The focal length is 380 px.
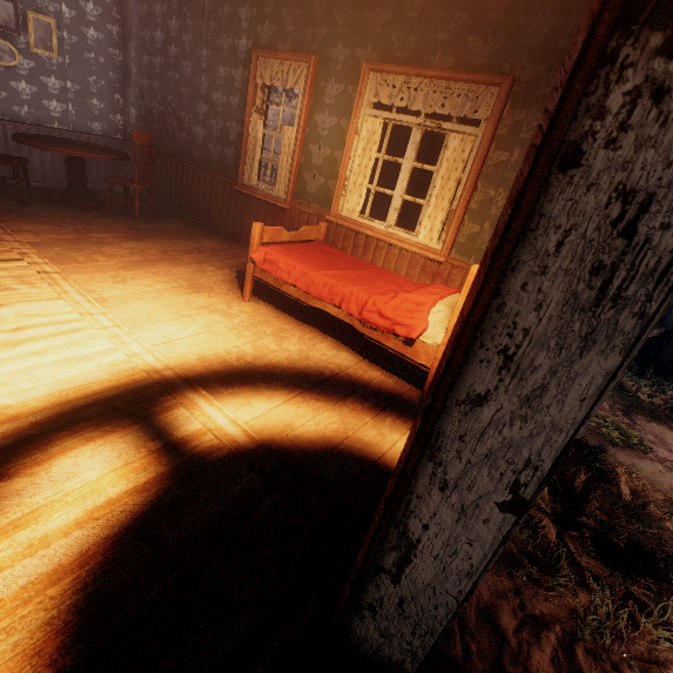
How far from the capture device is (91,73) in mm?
6164

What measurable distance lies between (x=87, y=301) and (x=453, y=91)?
3.77 metres

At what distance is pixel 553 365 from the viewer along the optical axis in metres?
0.78

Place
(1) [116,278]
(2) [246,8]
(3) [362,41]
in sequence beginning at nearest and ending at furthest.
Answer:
1. (1) [116,278]
2. (3) [362,41]
3. (2) [246,8]

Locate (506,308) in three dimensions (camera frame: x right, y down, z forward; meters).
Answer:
(0.36, -0.06, 0.80)

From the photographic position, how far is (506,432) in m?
0.86

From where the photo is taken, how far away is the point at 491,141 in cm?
348

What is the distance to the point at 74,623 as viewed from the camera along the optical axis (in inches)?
48.3

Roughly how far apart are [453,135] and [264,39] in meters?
2.90

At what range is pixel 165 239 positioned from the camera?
16.6 ft

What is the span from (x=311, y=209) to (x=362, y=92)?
4.60 feet

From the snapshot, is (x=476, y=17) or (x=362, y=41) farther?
(x=362, y=41)

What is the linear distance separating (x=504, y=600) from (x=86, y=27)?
29.6ft

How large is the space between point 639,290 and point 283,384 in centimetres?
230

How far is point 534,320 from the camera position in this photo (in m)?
0.78

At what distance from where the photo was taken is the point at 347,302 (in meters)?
3.10

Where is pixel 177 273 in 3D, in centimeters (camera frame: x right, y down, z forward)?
(-177, -70, 411)

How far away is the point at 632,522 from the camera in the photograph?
3062mm

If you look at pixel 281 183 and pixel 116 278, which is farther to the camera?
pixel 281 183

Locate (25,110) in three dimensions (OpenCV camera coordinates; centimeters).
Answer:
(-490, -355, 572)

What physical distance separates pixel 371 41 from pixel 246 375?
12.2 feet

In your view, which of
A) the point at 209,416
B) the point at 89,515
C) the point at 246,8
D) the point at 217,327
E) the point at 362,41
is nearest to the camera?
the point at 89,515

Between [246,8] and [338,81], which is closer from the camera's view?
[338,81]
